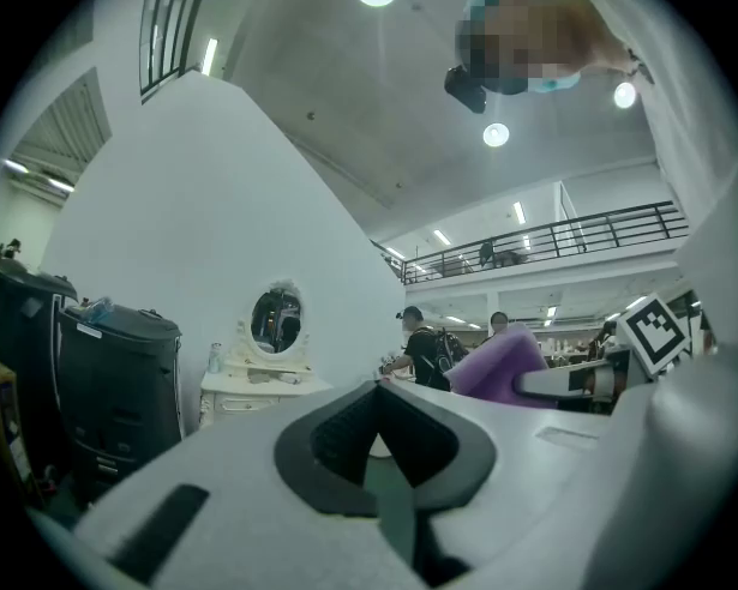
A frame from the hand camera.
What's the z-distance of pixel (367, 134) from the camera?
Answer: 341.4 cm
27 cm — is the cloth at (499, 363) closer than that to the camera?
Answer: Yes
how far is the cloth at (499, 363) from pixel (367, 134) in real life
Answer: 501.1 cm
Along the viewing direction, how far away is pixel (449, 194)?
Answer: 436.1 cm
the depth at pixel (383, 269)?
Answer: 245.9 cm
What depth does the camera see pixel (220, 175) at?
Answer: 116.5 cm
